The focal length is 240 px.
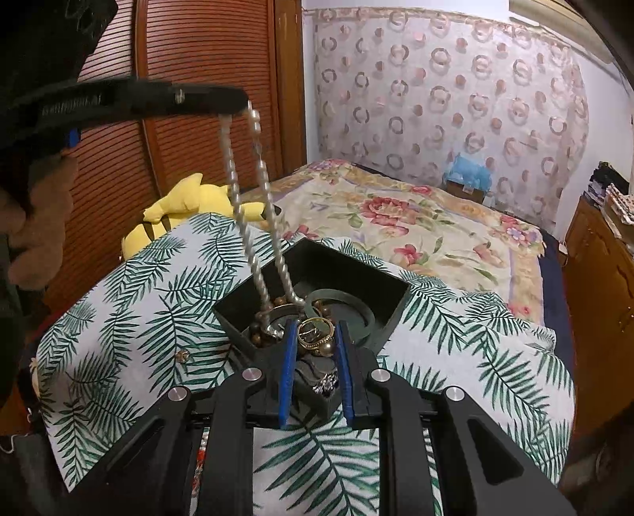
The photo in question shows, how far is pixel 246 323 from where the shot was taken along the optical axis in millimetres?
241

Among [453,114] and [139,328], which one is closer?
[139,328]

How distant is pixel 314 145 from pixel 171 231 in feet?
7.006

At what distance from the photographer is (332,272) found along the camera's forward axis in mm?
260

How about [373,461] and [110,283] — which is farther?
[110,283]

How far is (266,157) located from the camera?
47.70 inches

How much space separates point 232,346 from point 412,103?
1987 mm

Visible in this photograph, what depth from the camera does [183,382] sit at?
198mm

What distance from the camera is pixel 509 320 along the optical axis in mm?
353

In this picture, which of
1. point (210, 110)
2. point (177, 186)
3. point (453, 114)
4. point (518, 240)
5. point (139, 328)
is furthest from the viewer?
point (453, 114)

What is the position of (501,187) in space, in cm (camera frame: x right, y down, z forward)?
(140.6, -60.7, 138.0)

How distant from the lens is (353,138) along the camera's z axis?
75.68 inches

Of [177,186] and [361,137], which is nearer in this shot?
[177,186]

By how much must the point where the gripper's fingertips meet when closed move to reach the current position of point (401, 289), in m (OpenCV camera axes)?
(0.076, -0.017, 0.081)

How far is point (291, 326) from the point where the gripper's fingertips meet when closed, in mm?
22

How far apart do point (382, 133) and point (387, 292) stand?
1.954m

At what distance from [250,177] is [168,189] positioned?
0.463m

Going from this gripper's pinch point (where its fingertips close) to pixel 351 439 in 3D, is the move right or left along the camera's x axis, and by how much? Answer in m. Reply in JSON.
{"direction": "right", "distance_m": 0.028}

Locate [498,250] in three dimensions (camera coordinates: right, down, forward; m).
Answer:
(0.743, -0.072, 0.790)

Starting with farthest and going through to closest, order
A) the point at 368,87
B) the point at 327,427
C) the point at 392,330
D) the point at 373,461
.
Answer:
the point at 368,87 → the point at 392,330 → the point at 327,427 → the point at 373,461

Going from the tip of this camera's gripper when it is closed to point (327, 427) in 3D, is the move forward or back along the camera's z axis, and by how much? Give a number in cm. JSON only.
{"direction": "forward", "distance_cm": 3.9}

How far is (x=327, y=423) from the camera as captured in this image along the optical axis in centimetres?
17.2

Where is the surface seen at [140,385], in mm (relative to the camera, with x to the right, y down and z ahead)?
(-188, 125, 188)

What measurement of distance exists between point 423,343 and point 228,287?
0.237 m

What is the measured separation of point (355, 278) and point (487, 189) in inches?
69.73

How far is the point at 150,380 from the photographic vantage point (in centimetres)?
19.4

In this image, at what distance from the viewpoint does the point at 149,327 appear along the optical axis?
0.247m
